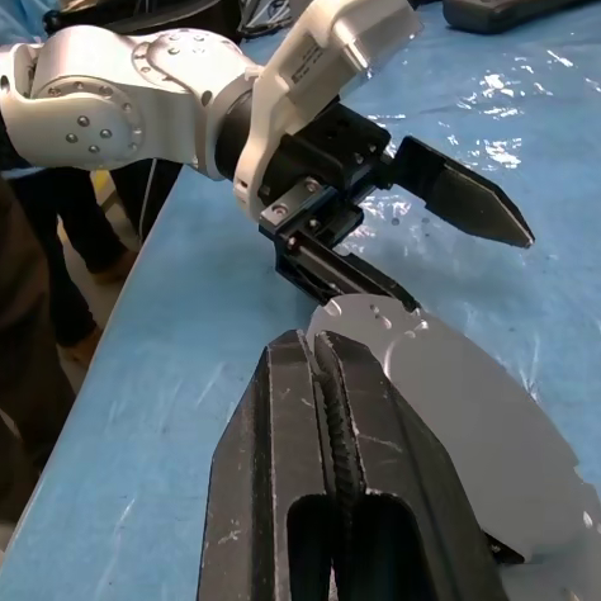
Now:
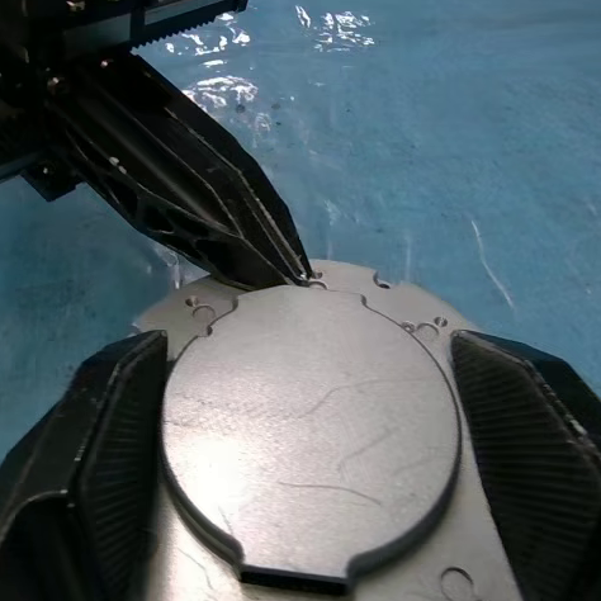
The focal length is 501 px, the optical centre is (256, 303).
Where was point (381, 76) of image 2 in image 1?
[522, 195]
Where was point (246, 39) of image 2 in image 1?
hidden
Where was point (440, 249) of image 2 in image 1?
[566, 348]
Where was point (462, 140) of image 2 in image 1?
[595, 253]
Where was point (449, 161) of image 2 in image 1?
[581, 272]
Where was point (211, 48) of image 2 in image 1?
hidden
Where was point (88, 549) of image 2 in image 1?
on the gripper
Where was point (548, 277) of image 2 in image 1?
out of view
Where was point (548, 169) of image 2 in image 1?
out of view
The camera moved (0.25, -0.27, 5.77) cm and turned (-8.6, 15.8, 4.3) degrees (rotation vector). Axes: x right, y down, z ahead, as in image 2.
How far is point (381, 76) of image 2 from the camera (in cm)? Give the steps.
Same point in image 1: (522, 195)
Lens distortion: small
Corrected for the turn = (522, 195) rotated by (8.6, -15.8, -4.3) degrees = (361, 114)
Parallax in y = 114 − 76 = 38 px
Pixels from centre = 114 − 303 = -189 px
Depth = (focal length × move down − pixels from centre × move ahead) ÷ parallax = (501 × (-0.27) − (-189) × 5.77) ÷ 38 = (-135.27 − (-1090.53)) ÷ 38 = 955.26 ÷ 38 = 25.1 cm
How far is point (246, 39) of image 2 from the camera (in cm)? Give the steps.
Same point in image 1: hidden, so can't triangulate
Estimated depth ≈ 27.9 cm
